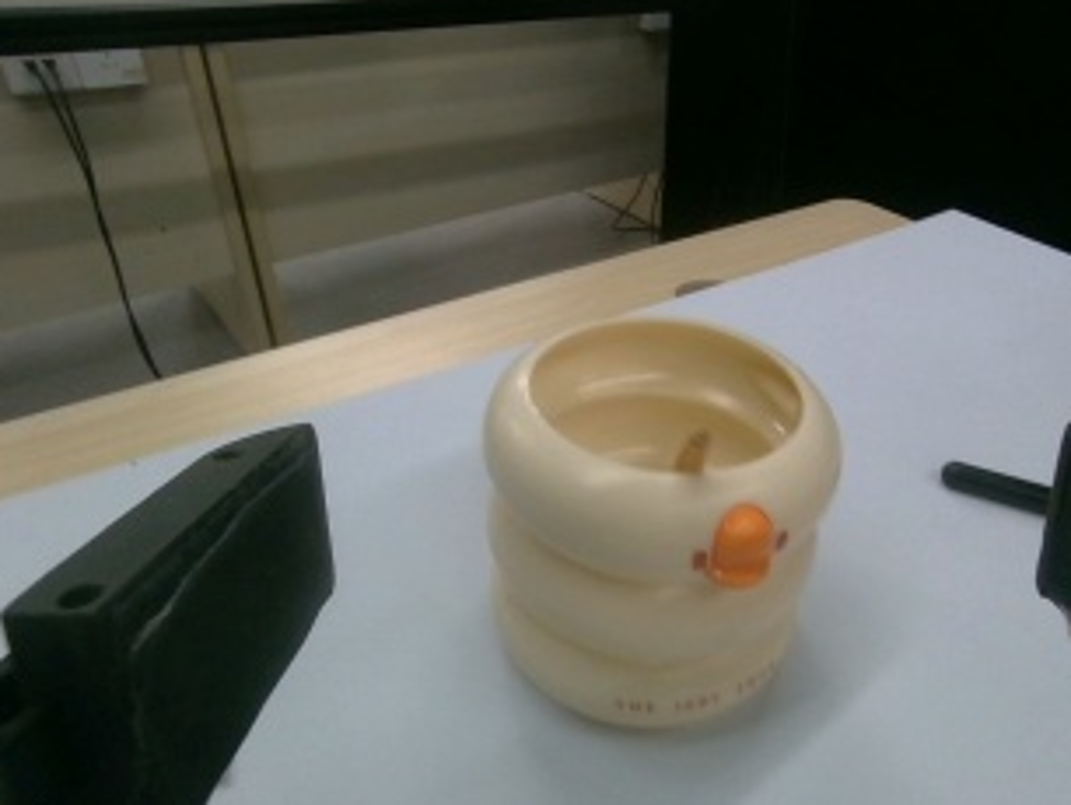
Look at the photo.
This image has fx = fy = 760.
(1) I'd like the distance from the camera to the cream holder near column 652, row 379. Reply in plain English.
Solution: 10.1 inches or so.
(2) Before the grasp: does the cream holder near column 652, row 379 fit within a 4.9 inches grip aperture? (yes/no)
Solution: Yes.
